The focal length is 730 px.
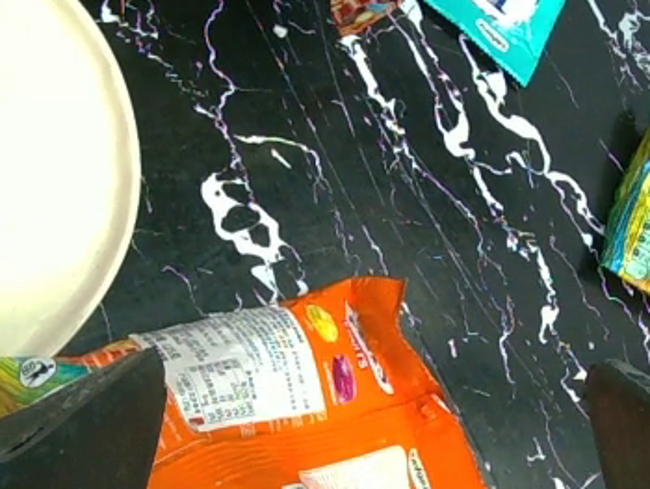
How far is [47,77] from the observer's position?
0.914ft

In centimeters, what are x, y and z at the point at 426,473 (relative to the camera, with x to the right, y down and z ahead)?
(4.0, 9.0, 27.8)

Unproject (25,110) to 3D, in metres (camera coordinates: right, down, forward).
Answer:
(-0.107, -0.048, 0.272)

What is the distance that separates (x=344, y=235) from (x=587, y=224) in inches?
5.93

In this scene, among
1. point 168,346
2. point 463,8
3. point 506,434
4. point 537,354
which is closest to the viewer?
point 168,346

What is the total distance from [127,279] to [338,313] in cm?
8.0

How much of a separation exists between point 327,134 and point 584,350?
0.168 meters

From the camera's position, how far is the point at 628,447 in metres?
0.121

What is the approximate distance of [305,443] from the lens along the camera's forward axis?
0.796 ft

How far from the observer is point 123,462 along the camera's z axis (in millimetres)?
126

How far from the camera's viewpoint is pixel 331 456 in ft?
0.811

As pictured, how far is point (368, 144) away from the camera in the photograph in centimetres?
34.2

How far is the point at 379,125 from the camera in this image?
348 millimetres

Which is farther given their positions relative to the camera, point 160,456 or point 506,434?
point 506,434

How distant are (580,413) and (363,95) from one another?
18.8 cm

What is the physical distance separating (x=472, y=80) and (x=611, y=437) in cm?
28.3

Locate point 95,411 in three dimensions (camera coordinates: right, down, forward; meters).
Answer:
(-0.035, 0.026, 0.114)

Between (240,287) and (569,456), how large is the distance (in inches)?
6.94

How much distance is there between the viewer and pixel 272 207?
0.310 meters

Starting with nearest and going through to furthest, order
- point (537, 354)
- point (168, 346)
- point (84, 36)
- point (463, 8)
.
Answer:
1. point (168, 346)
2. point (84, 36)
3. point (537, 354)
4. point (463, 8)

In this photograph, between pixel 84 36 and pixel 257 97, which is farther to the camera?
pixel 257 97

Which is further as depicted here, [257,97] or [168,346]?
[257,97]

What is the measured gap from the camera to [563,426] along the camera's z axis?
1.106 ft
